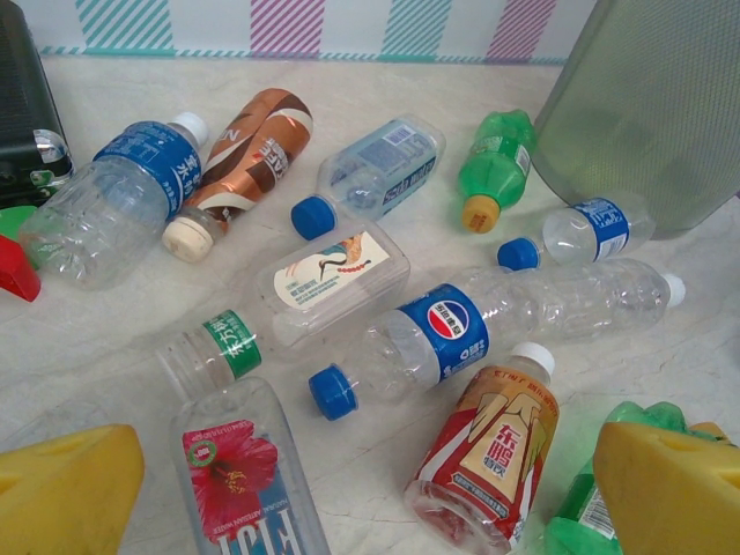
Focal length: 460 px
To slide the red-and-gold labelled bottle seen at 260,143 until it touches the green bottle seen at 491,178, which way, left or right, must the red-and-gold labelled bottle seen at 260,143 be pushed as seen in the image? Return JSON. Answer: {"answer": "right"}
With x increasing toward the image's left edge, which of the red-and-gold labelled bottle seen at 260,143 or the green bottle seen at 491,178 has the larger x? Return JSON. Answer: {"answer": "the red-and-gold labelled bottle"}
